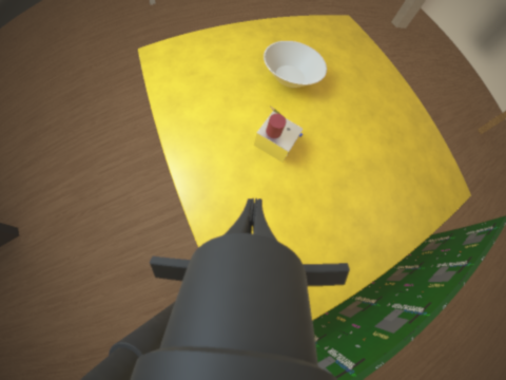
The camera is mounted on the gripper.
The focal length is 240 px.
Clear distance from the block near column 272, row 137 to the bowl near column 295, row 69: 100 mm
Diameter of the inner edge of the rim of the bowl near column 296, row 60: 168 mm
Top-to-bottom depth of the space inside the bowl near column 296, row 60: 62 mm
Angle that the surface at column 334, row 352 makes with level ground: 90°
